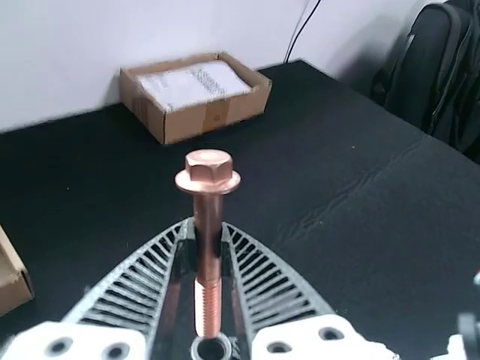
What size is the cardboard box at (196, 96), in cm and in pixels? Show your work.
True size ~ 20.2 cm
Edges: (130, 109), (270, 82)
Size in the image = sqrt((270 - 130)**2 + (109 - 82)**2) = 143 px
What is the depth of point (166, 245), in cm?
11.5
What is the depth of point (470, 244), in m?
0.41
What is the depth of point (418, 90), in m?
0.77
